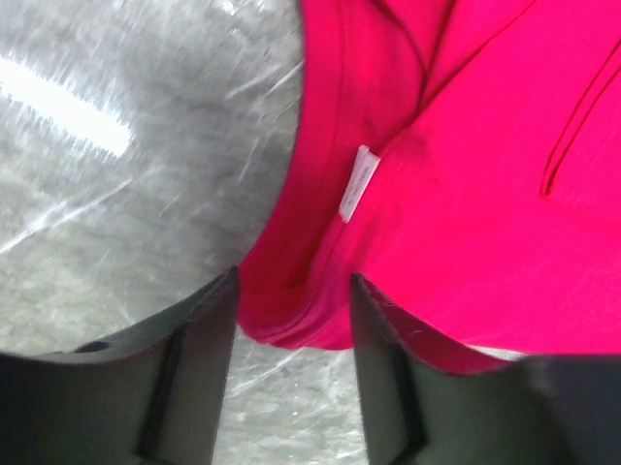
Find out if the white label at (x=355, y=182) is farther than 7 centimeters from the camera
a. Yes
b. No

a

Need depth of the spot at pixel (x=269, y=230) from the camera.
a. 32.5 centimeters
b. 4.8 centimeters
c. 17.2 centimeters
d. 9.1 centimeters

c

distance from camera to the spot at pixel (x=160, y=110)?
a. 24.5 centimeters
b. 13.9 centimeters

b

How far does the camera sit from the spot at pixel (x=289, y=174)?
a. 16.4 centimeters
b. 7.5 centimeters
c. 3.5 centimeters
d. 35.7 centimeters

a

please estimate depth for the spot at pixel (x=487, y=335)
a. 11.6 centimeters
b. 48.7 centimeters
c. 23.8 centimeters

c

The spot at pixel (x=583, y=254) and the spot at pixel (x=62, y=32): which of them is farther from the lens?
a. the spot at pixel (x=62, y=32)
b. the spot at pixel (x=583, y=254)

b

